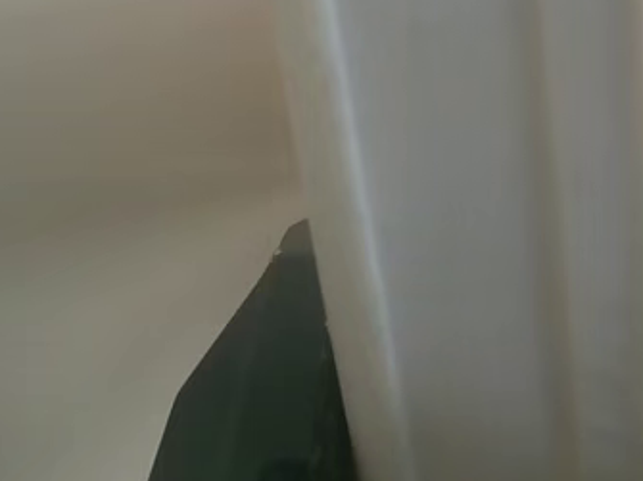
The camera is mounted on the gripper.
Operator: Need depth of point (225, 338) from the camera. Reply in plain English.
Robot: Along the camera's viewing axis, point (225, 338) is 7.0 cm out.
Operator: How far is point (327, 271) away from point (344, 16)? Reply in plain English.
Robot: The estimated distance from point (344, 16) to point (327, 271) is 1.9 cm.
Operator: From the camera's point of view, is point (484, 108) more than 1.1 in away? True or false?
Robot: true
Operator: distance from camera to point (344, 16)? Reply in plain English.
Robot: From the lens, point (344, 16) is about 5.5 cm away.
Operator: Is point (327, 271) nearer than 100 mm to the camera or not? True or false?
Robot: true
